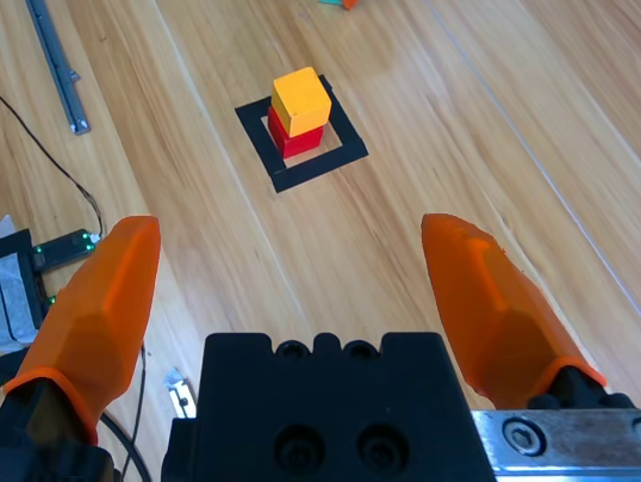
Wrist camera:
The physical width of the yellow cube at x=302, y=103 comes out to 46 millimeters.
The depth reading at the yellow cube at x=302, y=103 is 401 millimeters.
